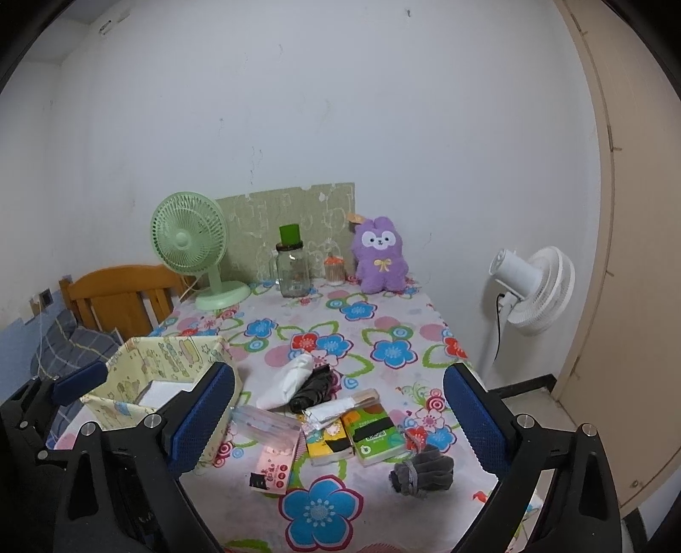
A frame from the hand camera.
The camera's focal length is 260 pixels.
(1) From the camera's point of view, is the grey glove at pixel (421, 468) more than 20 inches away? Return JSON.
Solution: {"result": false}
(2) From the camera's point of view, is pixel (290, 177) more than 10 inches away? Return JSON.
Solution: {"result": true}
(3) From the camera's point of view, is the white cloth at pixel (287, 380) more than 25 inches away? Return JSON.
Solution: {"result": false}
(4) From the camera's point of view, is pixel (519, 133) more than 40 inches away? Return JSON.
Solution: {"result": false}
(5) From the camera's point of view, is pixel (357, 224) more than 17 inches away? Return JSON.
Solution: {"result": true}
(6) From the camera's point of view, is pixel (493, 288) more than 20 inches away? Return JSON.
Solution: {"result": true}
